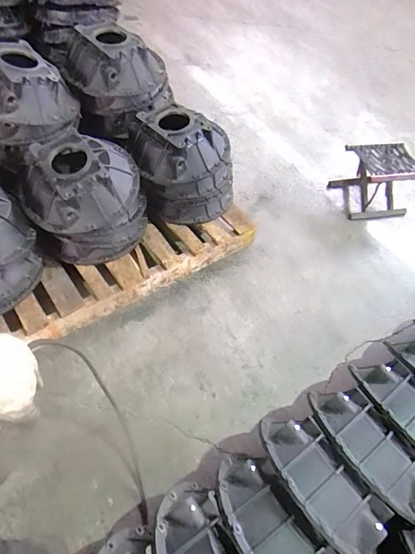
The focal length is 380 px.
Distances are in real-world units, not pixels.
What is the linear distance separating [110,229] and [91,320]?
0.311 m

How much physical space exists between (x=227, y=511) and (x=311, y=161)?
166.8 cm

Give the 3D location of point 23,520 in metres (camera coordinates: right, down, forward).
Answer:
(-0.466, 0.617, 0.948)

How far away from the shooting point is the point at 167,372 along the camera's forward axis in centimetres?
123.4

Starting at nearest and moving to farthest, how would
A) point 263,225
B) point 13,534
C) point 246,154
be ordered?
point 13,534 → point 263,225 → point 246,154

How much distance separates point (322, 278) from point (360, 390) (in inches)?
24.81

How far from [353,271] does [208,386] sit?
2.553 feet

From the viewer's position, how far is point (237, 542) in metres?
0.735

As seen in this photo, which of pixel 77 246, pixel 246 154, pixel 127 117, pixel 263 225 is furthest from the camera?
pixel 246 154

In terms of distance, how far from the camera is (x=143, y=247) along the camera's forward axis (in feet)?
4.839

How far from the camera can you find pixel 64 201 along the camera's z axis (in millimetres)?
1152

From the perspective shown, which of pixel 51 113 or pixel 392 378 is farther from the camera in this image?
pixel 51 113

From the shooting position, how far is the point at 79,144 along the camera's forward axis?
3.986ft

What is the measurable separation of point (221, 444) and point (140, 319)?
50.1cm

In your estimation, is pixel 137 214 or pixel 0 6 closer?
pixel 137 214

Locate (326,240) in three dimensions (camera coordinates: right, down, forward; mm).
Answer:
(518, -158, 1651)

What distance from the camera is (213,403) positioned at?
1183mm

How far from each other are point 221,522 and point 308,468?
0.706 ft

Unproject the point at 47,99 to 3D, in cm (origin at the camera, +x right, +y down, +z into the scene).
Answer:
(-54.0, -59.8, 130.4)

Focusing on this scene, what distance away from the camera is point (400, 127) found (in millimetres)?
2092

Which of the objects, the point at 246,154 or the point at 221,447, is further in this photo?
the point at 246,154

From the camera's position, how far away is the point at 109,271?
132.1cm

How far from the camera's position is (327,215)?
1.719 meters
